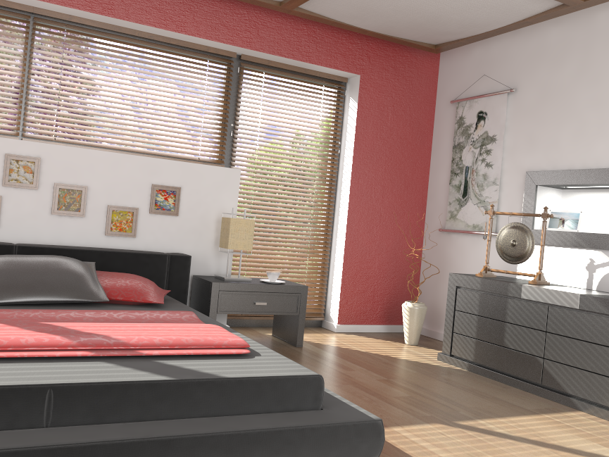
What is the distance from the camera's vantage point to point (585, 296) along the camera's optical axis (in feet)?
11.0

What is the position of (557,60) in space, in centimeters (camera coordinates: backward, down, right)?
(-432, -117, 176)

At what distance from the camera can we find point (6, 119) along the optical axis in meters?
4.09

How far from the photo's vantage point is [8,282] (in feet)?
10.2

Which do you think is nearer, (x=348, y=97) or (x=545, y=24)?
(x=545, y=24)

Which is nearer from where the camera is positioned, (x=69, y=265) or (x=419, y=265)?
(x=69, y=265)

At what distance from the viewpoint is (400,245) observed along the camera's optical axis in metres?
5.34

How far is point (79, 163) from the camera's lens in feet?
13.1

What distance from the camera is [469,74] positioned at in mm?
5097

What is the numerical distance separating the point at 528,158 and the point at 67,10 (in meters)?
3.32

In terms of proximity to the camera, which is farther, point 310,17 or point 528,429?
point 310,17

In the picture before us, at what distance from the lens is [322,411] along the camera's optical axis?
222cm

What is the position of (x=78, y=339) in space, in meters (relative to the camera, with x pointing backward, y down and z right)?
(-2.23, 0.39, -0.81)

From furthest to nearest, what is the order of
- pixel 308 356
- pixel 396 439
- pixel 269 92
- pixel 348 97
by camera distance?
pixel 348 97 → pixel 269 92 → pixel 308 356 → pixel 396 439

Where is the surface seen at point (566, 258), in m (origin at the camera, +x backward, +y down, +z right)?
(-4.14, 0.20, 1.73)

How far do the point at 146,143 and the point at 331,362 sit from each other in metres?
2.02

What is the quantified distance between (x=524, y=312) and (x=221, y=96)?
2655 millimetres

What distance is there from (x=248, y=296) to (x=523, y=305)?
1.72 m

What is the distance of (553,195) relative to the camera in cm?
447

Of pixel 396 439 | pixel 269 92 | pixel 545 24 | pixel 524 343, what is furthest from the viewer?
pixel 269 92

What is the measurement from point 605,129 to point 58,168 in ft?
11.4

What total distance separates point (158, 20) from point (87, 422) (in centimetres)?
317

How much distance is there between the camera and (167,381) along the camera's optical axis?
6.52 ft
